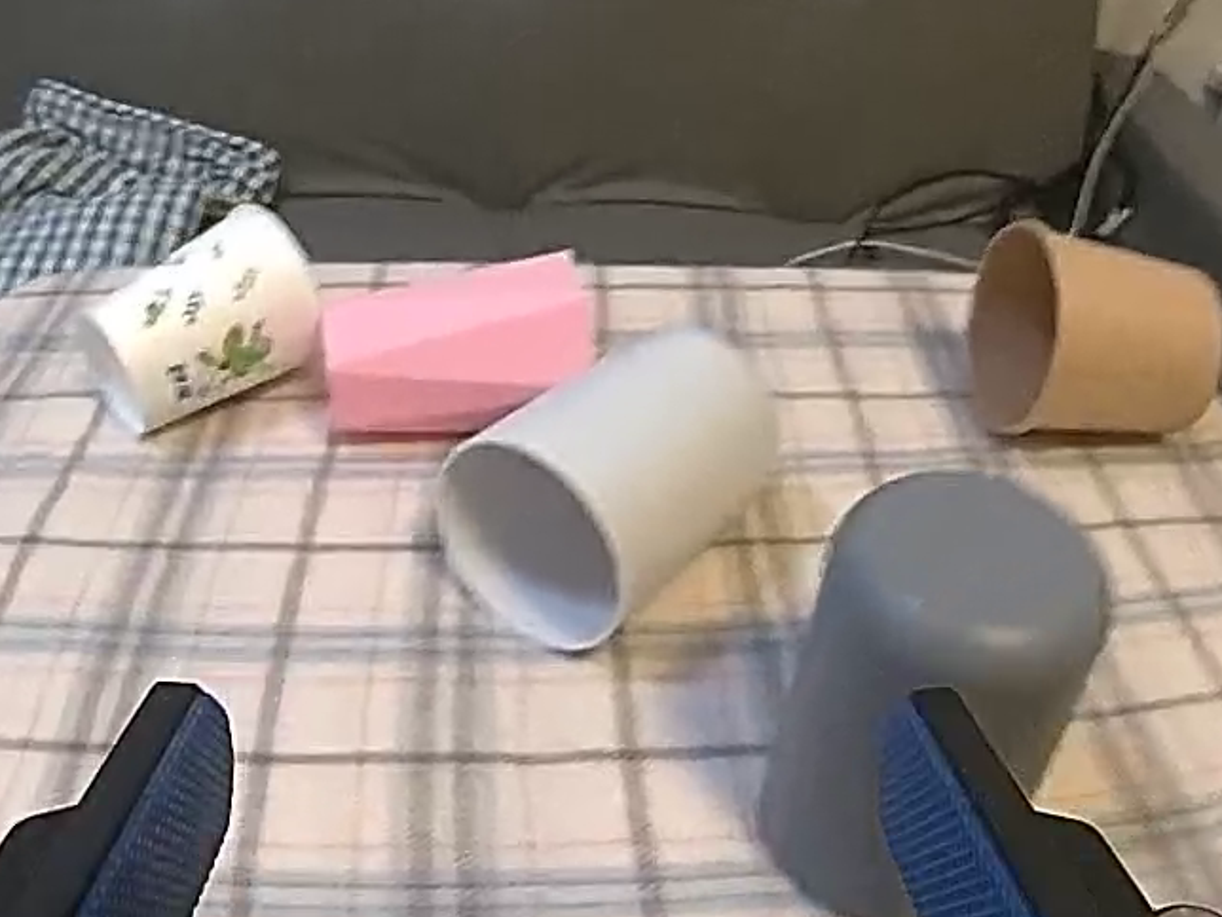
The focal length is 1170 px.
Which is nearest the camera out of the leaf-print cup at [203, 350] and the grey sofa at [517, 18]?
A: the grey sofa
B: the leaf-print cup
B

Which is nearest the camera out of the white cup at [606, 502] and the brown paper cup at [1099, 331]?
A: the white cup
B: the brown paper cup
A

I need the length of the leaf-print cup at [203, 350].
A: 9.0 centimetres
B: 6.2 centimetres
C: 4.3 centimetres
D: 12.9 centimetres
A

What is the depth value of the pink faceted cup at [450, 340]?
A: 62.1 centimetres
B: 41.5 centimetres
B

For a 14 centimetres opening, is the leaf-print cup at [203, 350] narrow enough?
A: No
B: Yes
B

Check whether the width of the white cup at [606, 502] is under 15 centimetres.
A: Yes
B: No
A

